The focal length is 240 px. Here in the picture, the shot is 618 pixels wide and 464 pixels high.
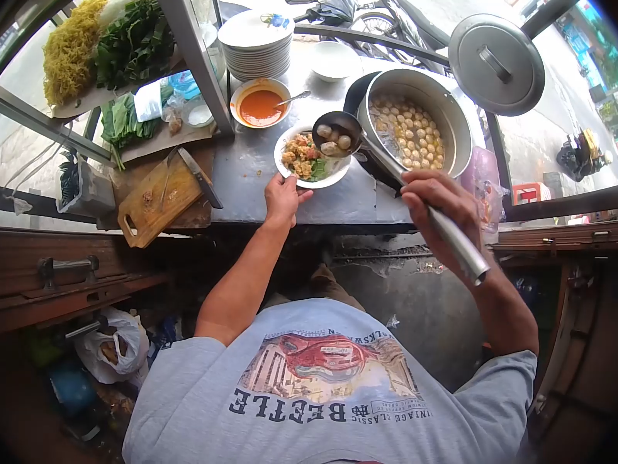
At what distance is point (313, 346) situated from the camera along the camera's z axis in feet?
1.154

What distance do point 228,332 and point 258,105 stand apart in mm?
519

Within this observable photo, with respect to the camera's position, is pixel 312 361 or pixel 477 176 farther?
pixel 477 176

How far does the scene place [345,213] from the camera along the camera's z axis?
0.587m

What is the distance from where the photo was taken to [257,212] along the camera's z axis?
0.568 metres

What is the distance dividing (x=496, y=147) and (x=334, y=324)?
2.406 feet

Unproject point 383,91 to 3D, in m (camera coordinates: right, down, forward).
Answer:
(0.252, -0.461, 0.661)

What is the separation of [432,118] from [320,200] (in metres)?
0.529

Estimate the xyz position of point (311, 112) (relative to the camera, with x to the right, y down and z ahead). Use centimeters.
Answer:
(0.8, -32.3, 59.1)

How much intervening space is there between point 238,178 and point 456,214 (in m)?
0.495

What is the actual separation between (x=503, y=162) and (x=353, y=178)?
0.519 m

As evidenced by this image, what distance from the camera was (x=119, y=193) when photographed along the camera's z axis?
0.519m

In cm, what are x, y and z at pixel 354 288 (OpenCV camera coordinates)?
(29.9, 37.3, 151.2)

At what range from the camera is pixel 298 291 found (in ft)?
3.945

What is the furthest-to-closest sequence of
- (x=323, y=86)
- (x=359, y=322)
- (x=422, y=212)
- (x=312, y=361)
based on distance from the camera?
1. (x=323, y=86)
2. (x=359, y=322)
3. (x=312, y=361)
4. (x=422, y=212)

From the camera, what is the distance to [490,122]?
56.8cm

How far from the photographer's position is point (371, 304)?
152.5 cm

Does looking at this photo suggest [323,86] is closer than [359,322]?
No

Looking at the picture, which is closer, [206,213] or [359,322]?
[359,322]

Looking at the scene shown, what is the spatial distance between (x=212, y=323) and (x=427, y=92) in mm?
864

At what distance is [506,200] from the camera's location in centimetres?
66.5

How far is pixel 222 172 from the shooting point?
55.8cm

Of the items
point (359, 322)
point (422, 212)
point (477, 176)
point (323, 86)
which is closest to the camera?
point (422, 212)
